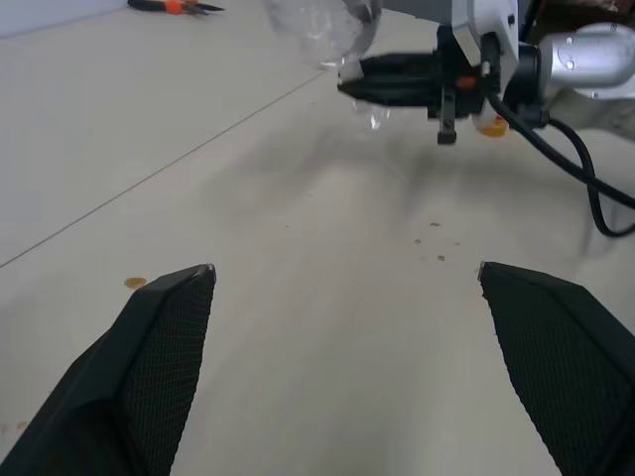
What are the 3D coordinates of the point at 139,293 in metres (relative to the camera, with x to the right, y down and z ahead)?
(-0.035, 0.010, 0.076)

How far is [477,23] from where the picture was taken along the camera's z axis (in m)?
0.223

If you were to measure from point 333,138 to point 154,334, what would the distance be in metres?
0.331

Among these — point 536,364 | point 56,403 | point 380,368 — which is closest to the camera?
point 56,403

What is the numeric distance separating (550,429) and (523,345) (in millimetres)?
17

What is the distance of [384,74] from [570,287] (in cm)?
25.8

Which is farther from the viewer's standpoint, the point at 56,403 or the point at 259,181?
the point at 259,181

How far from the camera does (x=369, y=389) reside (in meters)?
0.207

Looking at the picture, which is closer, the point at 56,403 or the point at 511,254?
the point at 56,403

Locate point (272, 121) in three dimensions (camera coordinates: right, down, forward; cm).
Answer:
(-4.5, -11.8, 39.1)

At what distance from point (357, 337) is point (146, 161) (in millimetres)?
232

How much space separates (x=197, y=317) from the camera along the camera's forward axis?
0.091 m

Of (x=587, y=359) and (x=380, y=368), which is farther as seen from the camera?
(x=380, y=368)

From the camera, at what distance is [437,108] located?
29.6 centimetres

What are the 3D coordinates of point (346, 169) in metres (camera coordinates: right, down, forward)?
(0.026, -0.061, 0.341)

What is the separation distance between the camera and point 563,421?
0.230ft

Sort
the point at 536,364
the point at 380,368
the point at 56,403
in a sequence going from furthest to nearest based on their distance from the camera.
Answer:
the point at 380,368
the point at 536,364
the point at 56,403

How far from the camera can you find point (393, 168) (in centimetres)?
34.7

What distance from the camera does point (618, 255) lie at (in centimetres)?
29.4

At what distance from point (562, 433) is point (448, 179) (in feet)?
0.970

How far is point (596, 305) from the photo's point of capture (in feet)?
0.232

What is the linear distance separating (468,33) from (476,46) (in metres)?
0.012

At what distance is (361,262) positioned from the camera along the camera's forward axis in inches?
10.60
